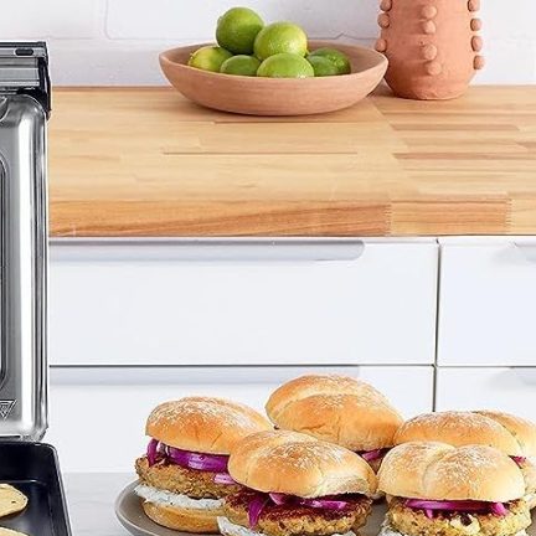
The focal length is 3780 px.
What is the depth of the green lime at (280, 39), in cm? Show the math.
Edge pixels: (253, 46), (308, 40)
Physical span ~ 7.2 cm
Span in the image = sqrt((308 - 253)**2 + (46 - 40)**2) = 55 px
Distance from the camera = focal length * physical span / span in the image = 3780 * 7.2 / 55 = 494.8 cm
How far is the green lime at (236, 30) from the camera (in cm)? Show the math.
Edge pixels: (215, 27), (263, 27)
Physical span ~ 6.4 cm
Span in the image = 263 - 215 = 48 px
Distance from the camera = focal length * physical span / span in the image = 3780 * 6.4 / 48 = 504.0 cm
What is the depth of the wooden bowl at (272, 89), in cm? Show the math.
Edge pixels: (162, 75), (388, 65)
Physical span ~ 29.1 cm
Span in the image = sqrt((388 - 162)**2 + (75 - 65)**2) = 226 px
Distance from the camera = focal length * physical span / span in the image = 3780 * 29.1 / 226 = 486.7 cm
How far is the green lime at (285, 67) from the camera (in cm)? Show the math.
Edge pixels: (256, 70), (314, 72)
Physical span ~ 7.5 cm
Span in the image = sqrt((314 - 256)**2 + (72 - 70)**2) = 58 px
Distance from the camera = focal length * physical span / span in the image = 3780 * 7.5 / 58 = 488.8 cm
